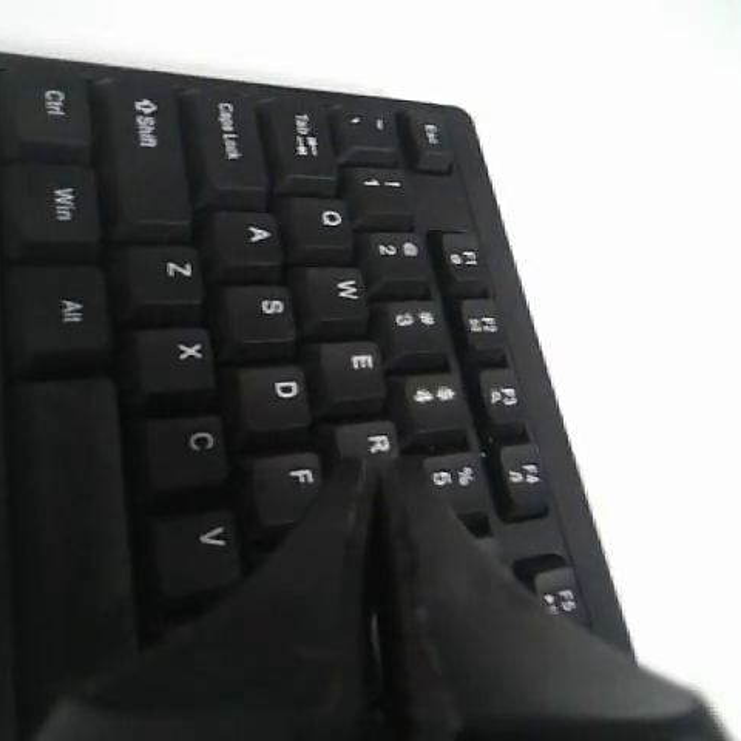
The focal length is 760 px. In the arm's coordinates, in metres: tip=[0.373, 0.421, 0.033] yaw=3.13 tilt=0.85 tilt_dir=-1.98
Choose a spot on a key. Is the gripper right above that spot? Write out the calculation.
Key: pixel (56, 304)
Spot straight below the gripper: (268, 584)
Gap right in the picture ≈ -0.053 m
Gap up in the picture ≈ 0.046 m
Picture right, in the arm's axes = (cos(yaw), sin(yaw)) = (cos(3.13), sin(3.13)) = (-1.000, 0.012)
Picture up, in the arm's axes = (-sin(yaw), cos(yaw)) = (-0.012, -1.000)
Move = gap right × picture right + gap up × picture up = -0.053 × (-1.000, 0.012) + 0.046 × (-0.012, -1.000) = (0.052, -0.047) m
Target = tip + move = (0.373, 0.421) + (0.052, -0.047) = (0.425, 0.374) m
Length of the move = √(0.052² + (-0.047)²) = 0.070 m
Lined up (within 0.02 m)? 0.070 ≥ 0.02, so no
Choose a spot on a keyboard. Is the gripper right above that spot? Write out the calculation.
Keyboard: pixel (176, 294)
Spot straight below the gripper: (268, 584)
Gap right in the picture ≈ -0.030 m
Gap up in the picture ≈ 0.054 m
Picture right, in the arm's axes = (cos(yaw), sin(yaw)) = (cos(3.13), sin(3.13)) = (-1.000, 0.012)
Picture up, in the arm's axes = (-sin(yaw), cos(yaw)) = (-0.012, -1.000)
Move = gap right × picture right + gap up × picture up = -0.030 × (-1.000, 0.012) + 0.054 × (-0.012, -1.000) = (0.029, -0.054) m
Target = tip + move = (0.373, 0.421) + (0.029, -0.054) = (0.402, 0.367) m
Length of the move = √(0.029² + (-0.054)²) = 0.061 m
Lined up (within 0.02 m)? 0.061 ≥ 0.02, so no
